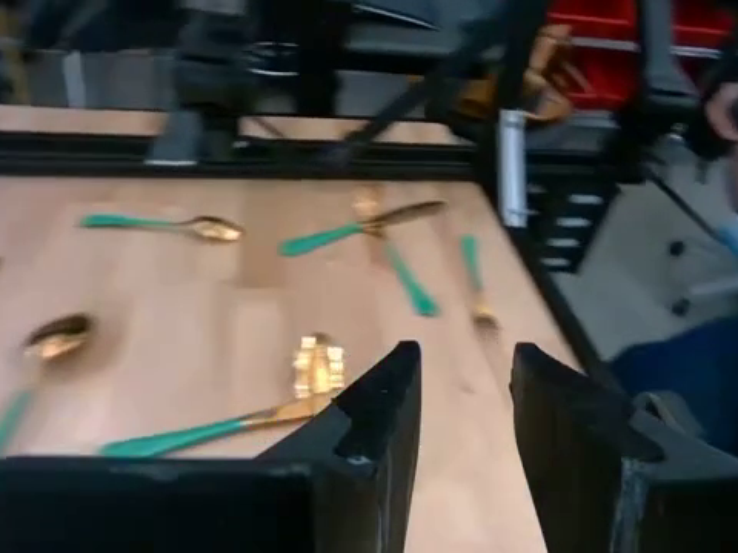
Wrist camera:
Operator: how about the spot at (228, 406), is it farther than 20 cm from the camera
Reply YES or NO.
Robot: YES
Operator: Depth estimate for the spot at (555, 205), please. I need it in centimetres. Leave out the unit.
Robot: 74.6
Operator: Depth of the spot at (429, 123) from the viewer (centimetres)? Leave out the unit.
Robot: 84.1
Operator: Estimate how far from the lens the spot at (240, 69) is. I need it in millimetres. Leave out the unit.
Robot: 569
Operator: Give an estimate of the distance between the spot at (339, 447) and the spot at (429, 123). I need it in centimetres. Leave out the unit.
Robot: 83.5
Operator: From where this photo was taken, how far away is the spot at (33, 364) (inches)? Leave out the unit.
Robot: 16.9
